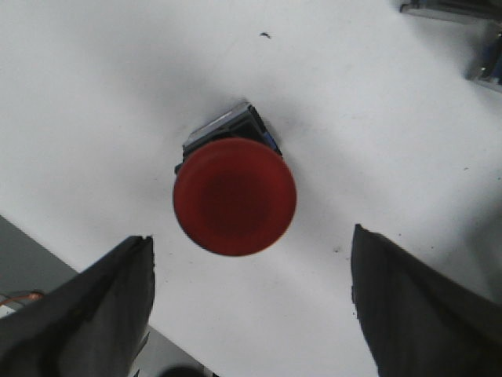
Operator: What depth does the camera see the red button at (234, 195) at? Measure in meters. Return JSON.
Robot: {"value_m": 0.118}
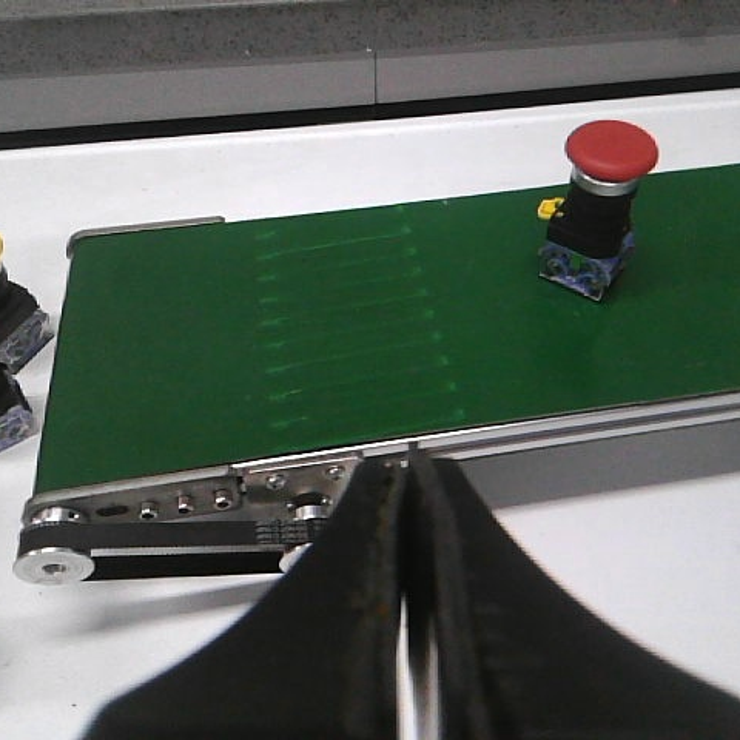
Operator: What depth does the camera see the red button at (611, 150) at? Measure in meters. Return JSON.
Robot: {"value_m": 0.315}
